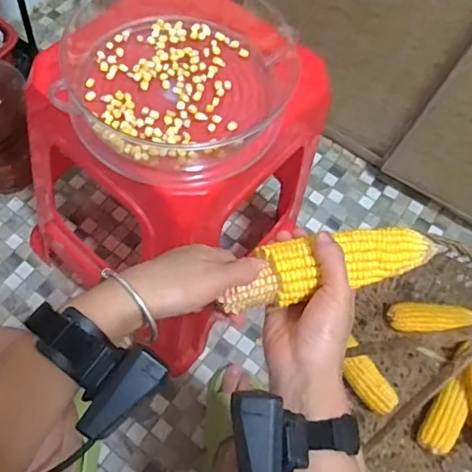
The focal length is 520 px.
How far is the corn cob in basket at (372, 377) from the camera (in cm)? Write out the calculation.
Edge pixels: (347, 341), (397, 407)
Real span: about 13.3 cm
Span in pixels = sqrt((397 - 347)^2 + (407 - 341)^2) = 83 px
Depth = focal length * real span / span in pixels = 520 * 13.3 / 83 = 83.3 cm
